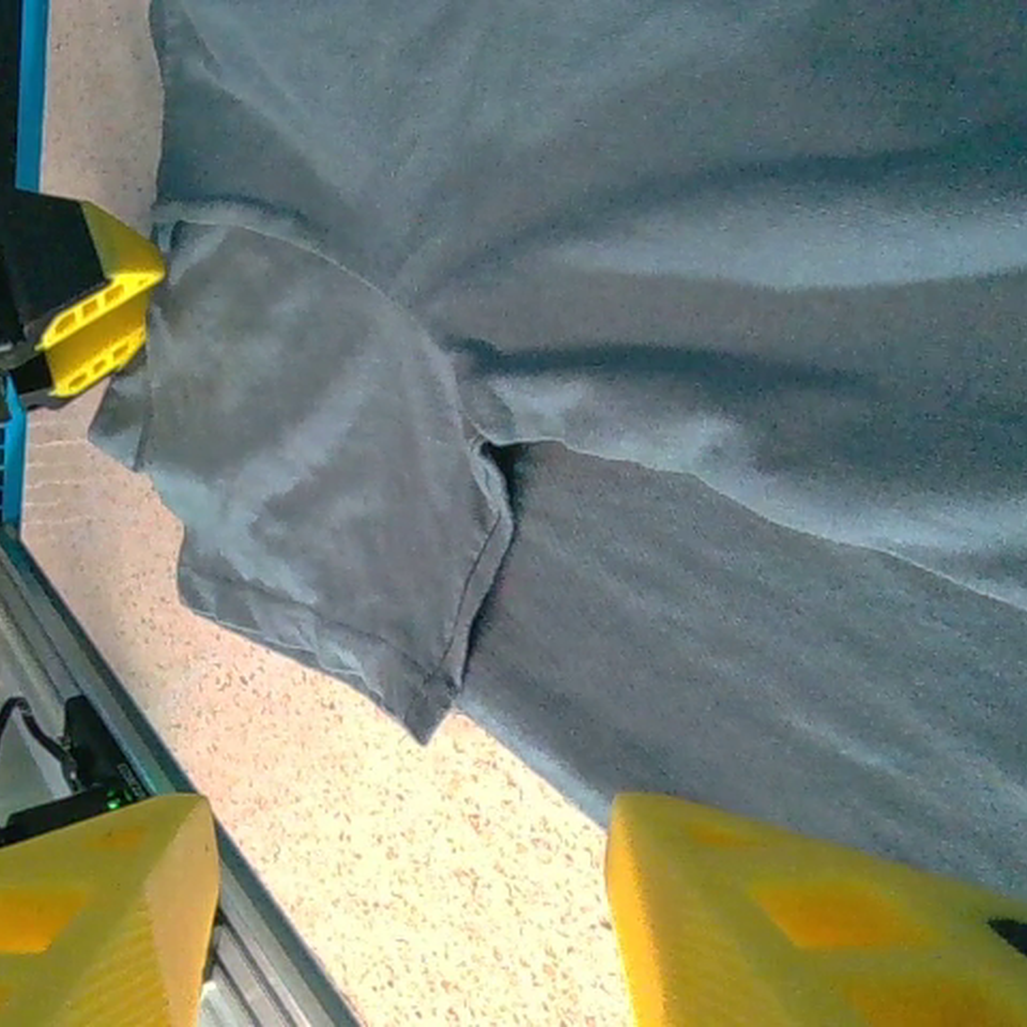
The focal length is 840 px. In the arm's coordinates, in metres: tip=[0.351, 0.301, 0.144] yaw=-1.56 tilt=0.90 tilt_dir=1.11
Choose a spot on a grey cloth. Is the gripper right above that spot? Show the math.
Grey cloth: pixel (743, 247)
Going straight down, the gripper lands at: (861, 642)
Error right in the image ~ -0.027 m
Error up in the image ~ 0.087 m
Image right, in the arm's axes = (cos(yaw), sin(yaw)) = (cos(-1.56), sin(-1.56)) = (0.011, -1.000)
Image up, in the arm's axes = (-sin(yaw), cos(yaw)) = (1.000, 0.011)
Move = error right * image right + error up * image up = -0.027 * (0.011, -1.000) + 0.087 * (1.000, 0.011) = (0.087, 0.028) m
New position = tip + move = (0.351, 0.301) + (0.087, 0.028) = (0.438, 0.329) m
Length of the move = sqrt(0.087**2 + 0.028**2) = 0.091 m
Lined up (within 0.02 m)? 0.091 >= 0.02, so no
